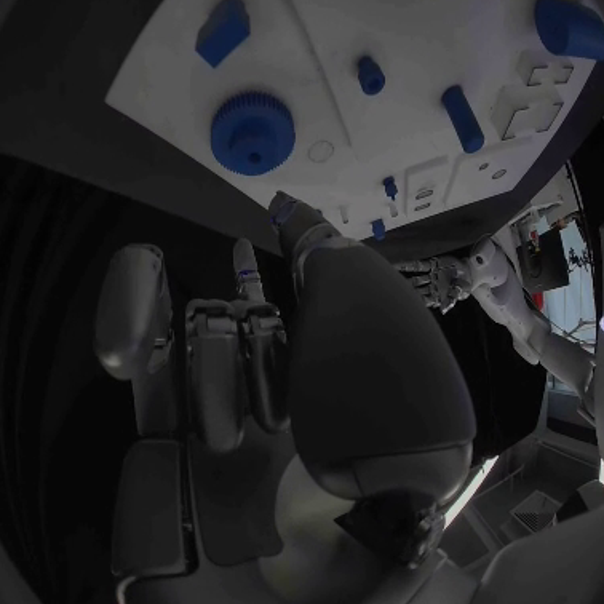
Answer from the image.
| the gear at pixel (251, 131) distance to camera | 116 millimeters |
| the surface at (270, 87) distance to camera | 105 millimeters |
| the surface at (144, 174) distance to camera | 146 millimeters |
